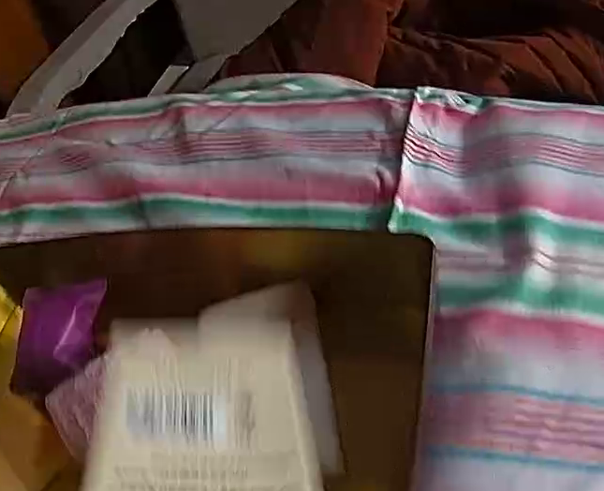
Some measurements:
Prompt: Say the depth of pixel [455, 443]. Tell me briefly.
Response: 227 mm, roughly.

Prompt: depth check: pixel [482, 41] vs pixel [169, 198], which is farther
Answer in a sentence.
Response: It's pixel [482, 41].

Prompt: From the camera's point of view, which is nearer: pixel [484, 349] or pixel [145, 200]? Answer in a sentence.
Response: That's pixel [484, 349].

